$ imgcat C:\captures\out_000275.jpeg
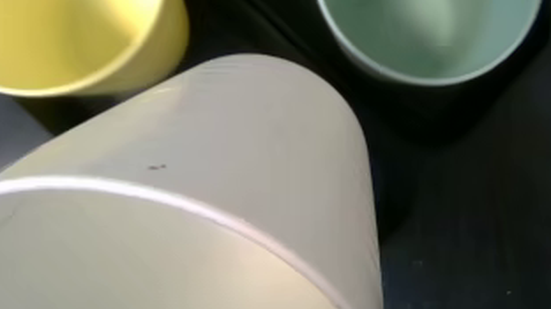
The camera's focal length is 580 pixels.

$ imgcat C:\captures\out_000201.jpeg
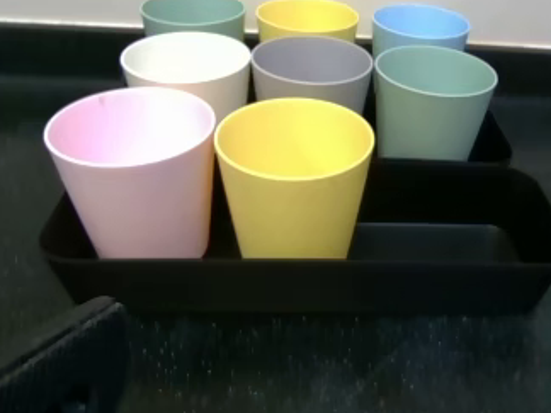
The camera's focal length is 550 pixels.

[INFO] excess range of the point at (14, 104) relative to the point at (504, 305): 0.192 m
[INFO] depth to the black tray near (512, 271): 0.254 m
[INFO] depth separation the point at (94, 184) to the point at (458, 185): 0.065 m
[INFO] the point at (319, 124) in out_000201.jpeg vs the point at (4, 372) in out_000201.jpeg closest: the point at (4, 372) in out_000201.jpeg
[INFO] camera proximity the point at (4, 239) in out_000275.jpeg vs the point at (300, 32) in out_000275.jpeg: the point at (4, 239) in out_000275.jpeg
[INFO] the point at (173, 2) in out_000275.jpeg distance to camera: 0.204 m
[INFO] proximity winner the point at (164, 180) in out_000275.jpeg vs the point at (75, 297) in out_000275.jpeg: the point at (164, 180) in out_000275.jpeg
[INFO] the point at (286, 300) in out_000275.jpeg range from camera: 0.147 m
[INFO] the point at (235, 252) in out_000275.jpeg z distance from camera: 0.156 m
